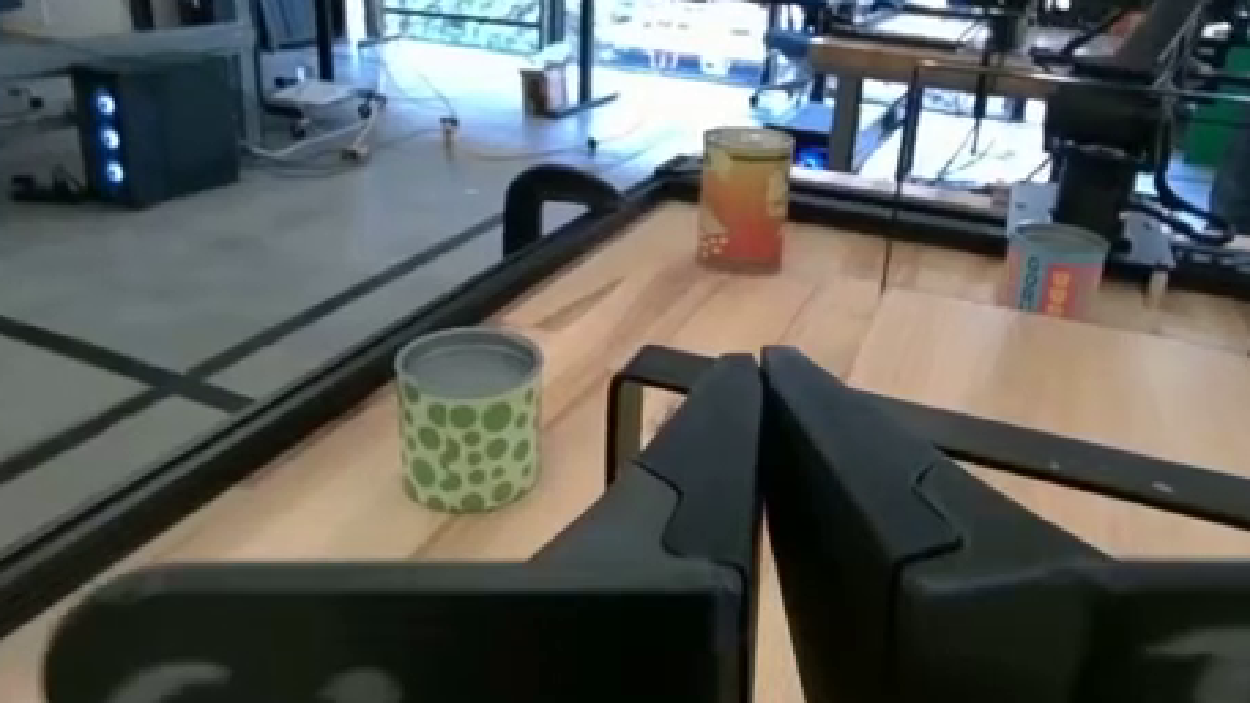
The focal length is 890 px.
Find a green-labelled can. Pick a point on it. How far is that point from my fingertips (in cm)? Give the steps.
Where the fingertips would meet: at (755, 388), depth ≈ 11.0 cm
Green-labelled can: at (466, 370), depth ≈ 39.1 cm
Forward = object depth - fingertip depth = 39.1 - 11.0 = 28.1 cm
Right of the fingertips ≈ -10.1 cm
Down from the fingertips ≈ 4.1 cm
Distance = √(forward² + right² + down²) = √(28.1² + (-10.1)² + 4.1²) = 30.1 cm
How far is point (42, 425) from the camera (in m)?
1.753
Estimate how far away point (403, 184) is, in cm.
333.7
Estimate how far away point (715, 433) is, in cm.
8.0
